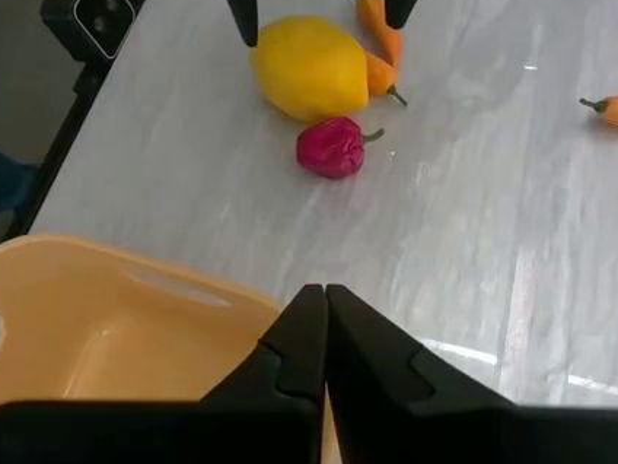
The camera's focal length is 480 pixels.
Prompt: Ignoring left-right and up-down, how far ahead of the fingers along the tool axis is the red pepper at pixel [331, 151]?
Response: About 14.0 cm.

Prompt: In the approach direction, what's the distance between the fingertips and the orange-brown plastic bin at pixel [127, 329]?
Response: Something like 11.2 cm.

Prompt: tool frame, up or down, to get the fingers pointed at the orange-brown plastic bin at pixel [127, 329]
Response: Shift down.

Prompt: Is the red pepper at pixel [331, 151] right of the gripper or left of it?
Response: Right!

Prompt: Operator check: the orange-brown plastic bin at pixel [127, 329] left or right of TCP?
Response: Left, I think.

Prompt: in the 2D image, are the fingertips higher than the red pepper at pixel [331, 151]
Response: No.

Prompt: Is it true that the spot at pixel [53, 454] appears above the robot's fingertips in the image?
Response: No.

